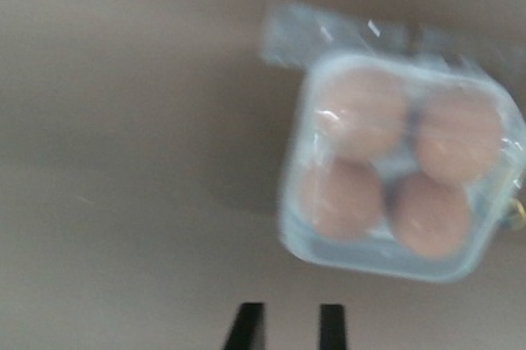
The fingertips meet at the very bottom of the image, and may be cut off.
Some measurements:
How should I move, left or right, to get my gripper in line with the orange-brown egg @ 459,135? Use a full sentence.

From the hand's current position, the orange-brown egg @ 459,135 is to the right.

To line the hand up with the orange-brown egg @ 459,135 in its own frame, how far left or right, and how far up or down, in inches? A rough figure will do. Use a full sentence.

The in-plane displacement from the gripper axis to the orange-brown egg @ 459,135 amounts to 3 inches right and 2 inches up.

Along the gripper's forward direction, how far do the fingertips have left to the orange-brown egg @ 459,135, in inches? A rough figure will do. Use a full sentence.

Moving straight along its axis, the tool tip reaches the level of the orange-brown egg @ 459,135 after 3 inches.

